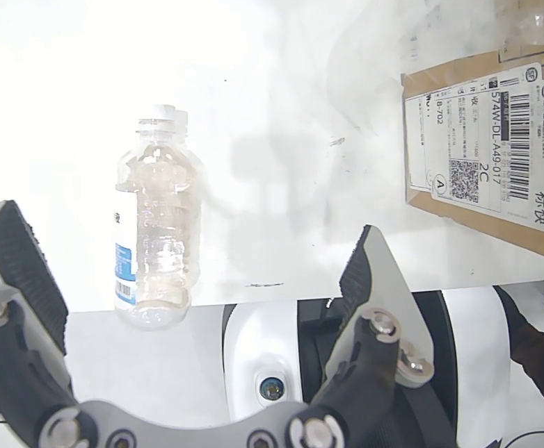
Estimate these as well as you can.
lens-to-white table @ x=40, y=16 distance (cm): 23.9
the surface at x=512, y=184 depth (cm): 21.1
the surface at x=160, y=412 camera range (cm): 105.0
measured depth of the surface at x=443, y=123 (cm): 26.6
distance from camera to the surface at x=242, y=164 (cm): 29.7
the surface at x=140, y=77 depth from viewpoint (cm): 26.5
